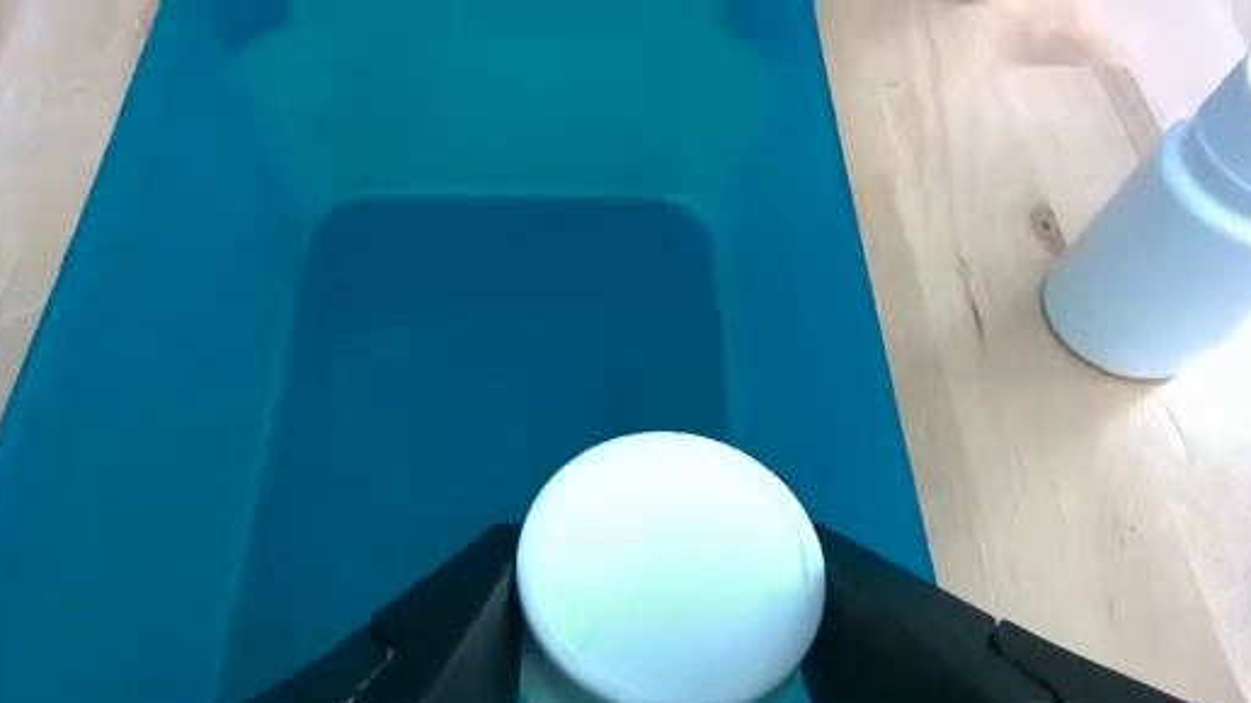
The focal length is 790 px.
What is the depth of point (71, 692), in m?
0.115
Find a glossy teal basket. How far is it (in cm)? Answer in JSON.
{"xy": [117, 461], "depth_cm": 12.9}
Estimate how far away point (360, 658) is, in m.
0.068
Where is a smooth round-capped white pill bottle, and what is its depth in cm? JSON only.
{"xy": [672, 583], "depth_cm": 9.0}
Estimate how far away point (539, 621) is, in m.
0.088
